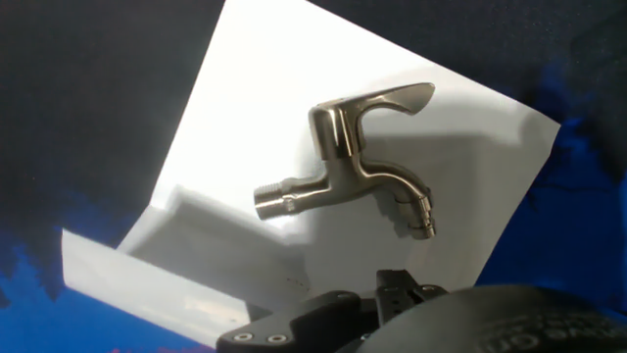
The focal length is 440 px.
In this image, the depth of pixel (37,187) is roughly 27.2 centimeters.
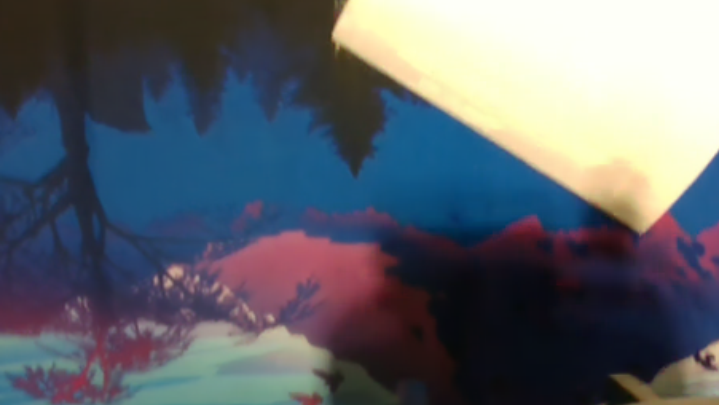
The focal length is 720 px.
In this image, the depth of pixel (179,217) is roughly 42.4 centimeters.
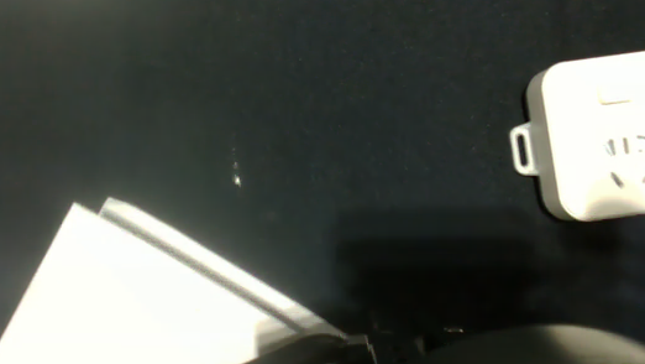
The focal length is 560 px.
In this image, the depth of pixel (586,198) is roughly 25.7 centimeters.
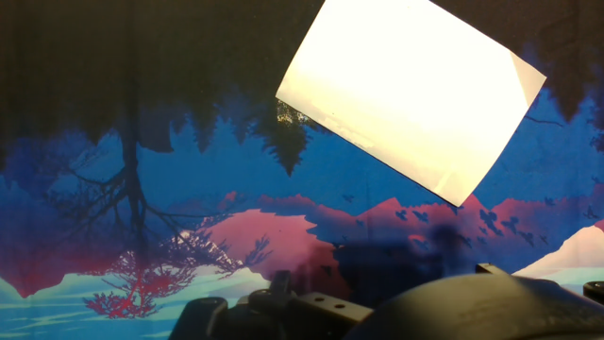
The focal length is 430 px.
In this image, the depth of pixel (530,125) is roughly 42.4 centimeters.
